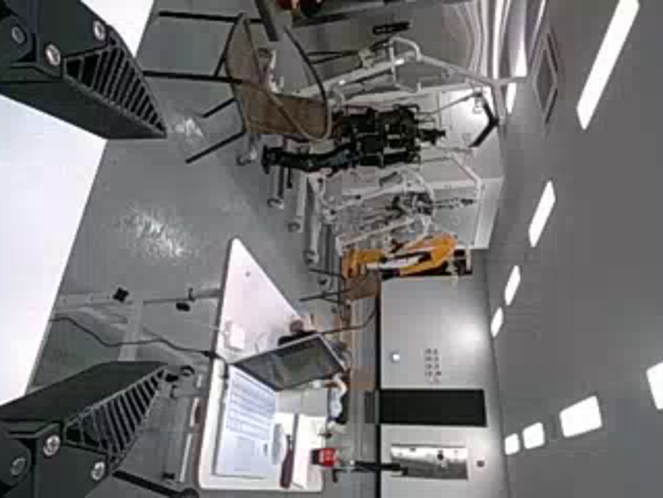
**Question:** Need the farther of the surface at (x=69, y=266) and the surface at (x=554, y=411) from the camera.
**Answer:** The surface at (x=554, y=411), I'd say.

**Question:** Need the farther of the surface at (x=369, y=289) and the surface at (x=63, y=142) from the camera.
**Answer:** The surface at (x=369, y=289), I'd say.

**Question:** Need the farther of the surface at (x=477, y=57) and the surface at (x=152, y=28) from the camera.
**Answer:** The surface at (x=477, y=57), I'd say.

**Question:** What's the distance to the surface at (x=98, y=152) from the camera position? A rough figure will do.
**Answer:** Depth: 0.6 meters.

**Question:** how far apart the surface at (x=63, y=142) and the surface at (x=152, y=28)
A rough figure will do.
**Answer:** They're about 1.9 meters apart.

